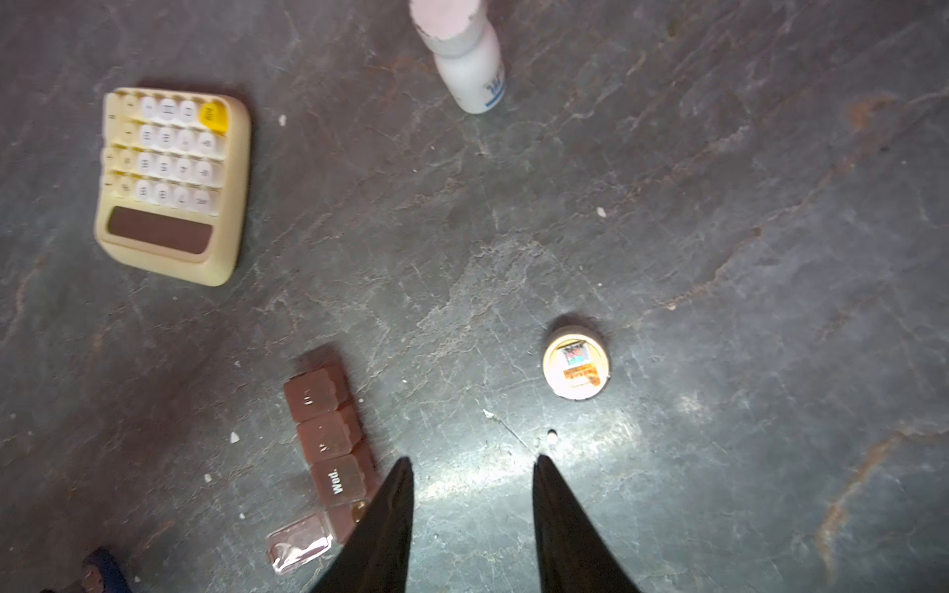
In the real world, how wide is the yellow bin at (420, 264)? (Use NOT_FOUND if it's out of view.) NOT_FOUND
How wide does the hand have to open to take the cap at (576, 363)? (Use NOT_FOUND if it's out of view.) 38 millimeters
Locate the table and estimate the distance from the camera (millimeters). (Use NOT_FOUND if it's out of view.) (719, 308), 187 millimeters
